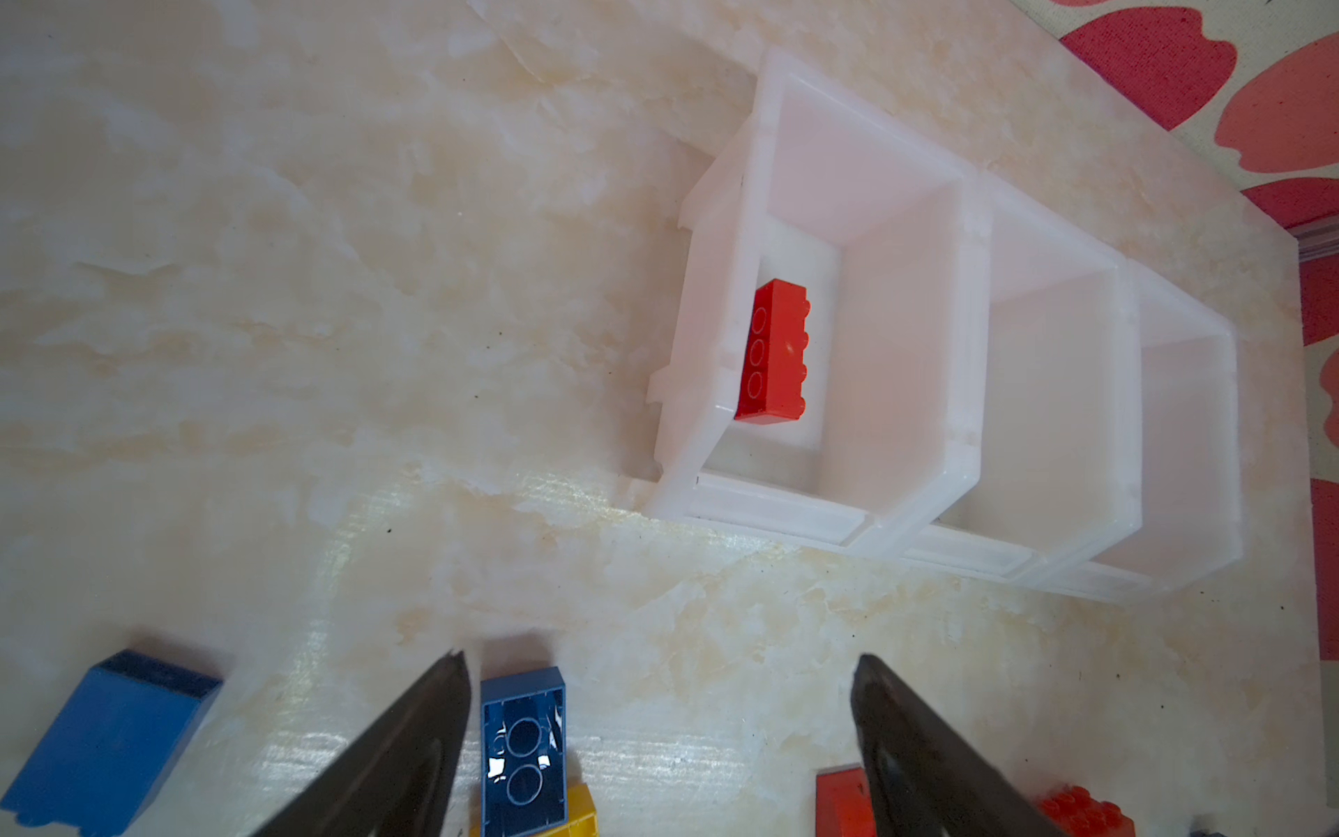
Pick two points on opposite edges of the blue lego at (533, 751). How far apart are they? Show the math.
Physical size ≈ 3.1 cm
Opposite edges: (483, 753), (565, 751)
Size in the image = sqrt((565 - 483)^2 + (753 - 751)^2) = 82 px
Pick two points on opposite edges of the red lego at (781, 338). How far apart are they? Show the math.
Physical size ≈ 6.7 cm
Opposite edges: (768, 423), (790, 283)
Size in the image = sqrt((790 - 768)^2 + (423 - 283)^2) = 142 px
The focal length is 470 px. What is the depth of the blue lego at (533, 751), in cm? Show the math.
Depth = focal length * physical size / size in the image = 470 * 3.1 / 82 = 17.8 cm
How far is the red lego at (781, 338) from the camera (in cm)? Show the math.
Depth = focal length * physical size / size in the image = 470 * 6.7 / 142 = 22.2 cm
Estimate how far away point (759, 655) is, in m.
0.245
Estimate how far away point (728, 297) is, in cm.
17.0
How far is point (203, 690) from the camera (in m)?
0.158
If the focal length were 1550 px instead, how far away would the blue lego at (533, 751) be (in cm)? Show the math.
Depth = focal length * physical size / size in the image = 1550 * 3.1 / 82 = 58.6 cm
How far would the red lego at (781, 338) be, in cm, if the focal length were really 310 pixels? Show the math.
Depth = focal length * physical size / size in the image = 310 * 6.7 / 142 = 14.6 cm
